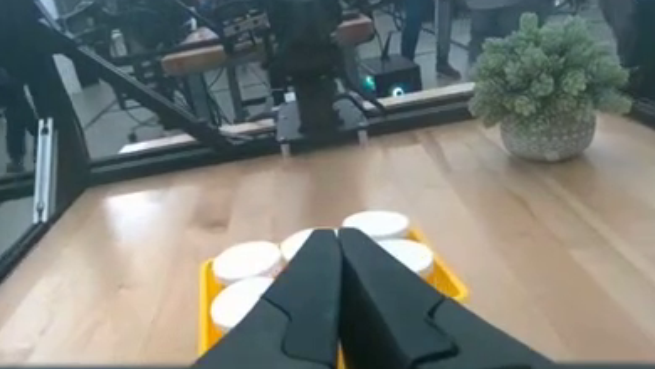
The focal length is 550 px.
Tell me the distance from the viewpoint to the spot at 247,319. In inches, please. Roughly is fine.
Its depth is about 3 in.
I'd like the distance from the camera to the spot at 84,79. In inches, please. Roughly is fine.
It's roughly 28 in from the lens.
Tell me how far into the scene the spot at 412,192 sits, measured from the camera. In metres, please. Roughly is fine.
Maybe 0.56 m.
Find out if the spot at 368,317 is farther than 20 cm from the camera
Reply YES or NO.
NO
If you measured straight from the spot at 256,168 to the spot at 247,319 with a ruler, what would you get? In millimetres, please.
Roughly 636 mm in a straight line.
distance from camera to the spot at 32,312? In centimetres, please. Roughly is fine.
Roughly 45 cm.
